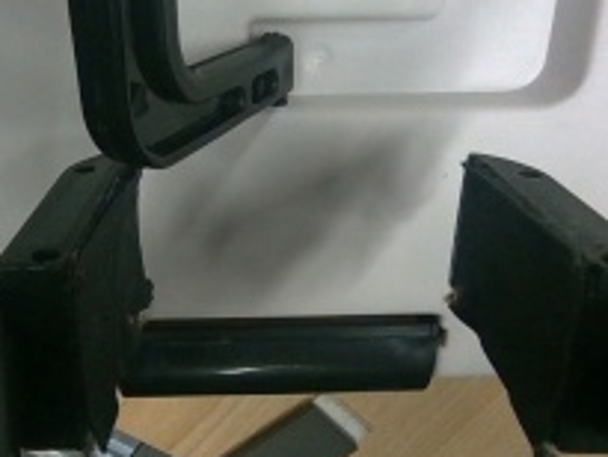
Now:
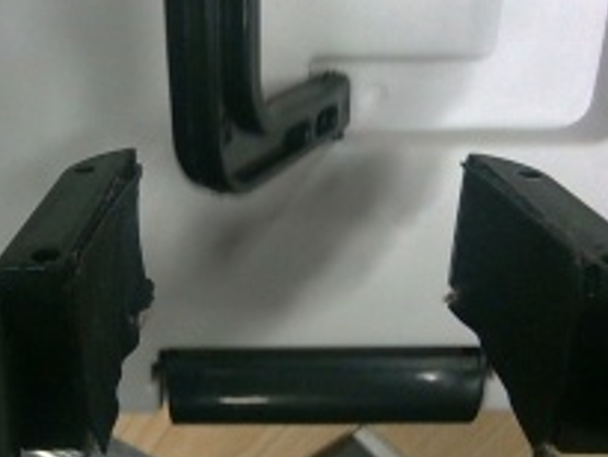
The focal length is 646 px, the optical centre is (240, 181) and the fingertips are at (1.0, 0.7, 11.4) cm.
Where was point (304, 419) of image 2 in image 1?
[257, 390]
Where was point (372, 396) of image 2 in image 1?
[330, 366]
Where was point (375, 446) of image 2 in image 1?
[335, 412]
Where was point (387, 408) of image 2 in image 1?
[345, 378]
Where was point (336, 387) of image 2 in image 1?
[290, 357]
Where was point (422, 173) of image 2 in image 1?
[373, 141]
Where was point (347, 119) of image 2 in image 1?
[290, 84]
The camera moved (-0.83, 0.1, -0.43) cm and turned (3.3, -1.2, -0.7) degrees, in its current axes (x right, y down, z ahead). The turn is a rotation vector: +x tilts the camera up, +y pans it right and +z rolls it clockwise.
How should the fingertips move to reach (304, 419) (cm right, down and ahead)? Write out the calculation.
Same point in image 1: (257, 390)
Lens distortion: small
Without the rotation = (257, 390) rotated by (-3.3, 1.2, 0.7) degrees = (268, 432)
Parallax in x = 268 - 304 = -36 px
Pixels from centre = 268 - 240 = 28 px
Depth = (focal length × move right - pixels from centre × move ahead) / parallax = (646 × (-0.83) - 28 × (-0.43)) / (-36) = (-536.18 - (-12.04)) / (-36) = -524.14 / (-36) = 14.6 cm
Right of the camera = (x - centre x) × depth / focal length = (304 - 240) × 14.6 / 646 = 1.4 cm
Down from the camera = (y - centre y) × depth / focal length = (419 - 181) × 14.6 / 646 = 5.4 cm
Offset = (right, down, depth) - fingertips = (1.4, 5.4, 14.6) - (1.0, 0.7, 11.4) = (0.4, 4.7, 3.2) cm
Between the fingers? no
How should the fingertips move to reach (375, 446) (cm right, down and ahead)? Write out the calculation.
Same point in image 1: (335, 412)
Lens distortion: small
Without the rotation = (335, 412) rotated by (-3.3, 1.2, 0.7) degrees = (348, 457)
Parallax in x = 348 - 375 = -27 px
Pixels from centre = 348 - 240 = 108 px
Depth = (focal length × move right - pixels from centre × move ahead) / parallax = (646 × (-0.83) - 108 × (-0.43)) / (-27) = (-536.18 - (-46.44)) / (-27) = -489.74 / (-27) = 18.1 cm
Right of the camera = (x - centre x) × depth / focal length = (375 - 240) × 18.1 / 646 = 3.8 cm
Down from the camera = (y - centre y) × depth / focal length = (446 - 181) × 18.1 / 646 = 7.4 cm
Offset = (right, down, depth) - fingertips = (3.8, 7.4, 18.1) - (1.0, 0.7, 11.4) = (2.8, 6.7, 6.7) cm
Between the fingers? no
